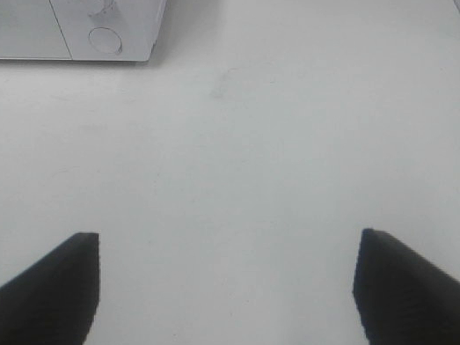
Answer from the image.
The distance from the fingertips to the microwave near (62, 7) is 433 millimetres.
